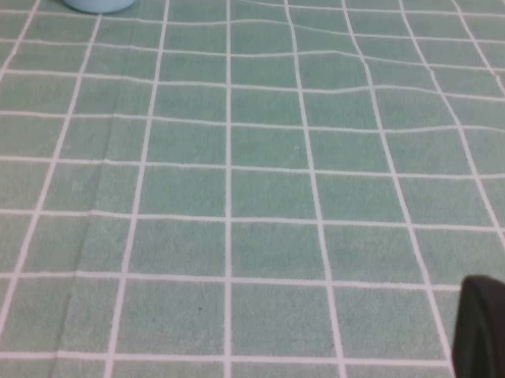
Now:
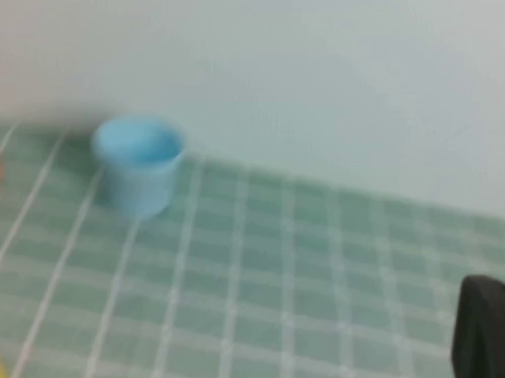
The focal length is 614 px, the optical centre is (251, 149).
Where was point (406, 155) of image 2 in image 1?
out of view
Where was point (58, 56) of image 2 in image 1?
out of view
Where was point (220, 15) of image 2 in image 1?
out of view
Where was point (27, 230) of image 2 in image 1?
out of view
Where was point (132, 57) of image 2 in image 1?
out of view
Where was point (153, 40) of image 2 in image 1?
out of view
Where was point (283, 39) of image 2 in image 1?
out of view
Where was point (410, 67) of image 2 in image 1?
out of view
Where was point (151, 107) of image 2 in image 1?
out of view
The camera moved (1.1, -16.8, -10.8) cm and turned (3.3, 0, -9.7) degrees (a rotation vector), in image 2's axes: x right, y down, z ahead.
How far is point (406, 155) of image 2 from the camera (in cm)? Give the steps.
In image 1: out of view, so can't triangulate
Estimated depth ≈ 68.0 cm
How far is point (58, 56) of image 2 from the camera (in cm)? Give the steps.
In image 1: out of view, so can't triangulate
Estimated depth ≈ 62.3 cm
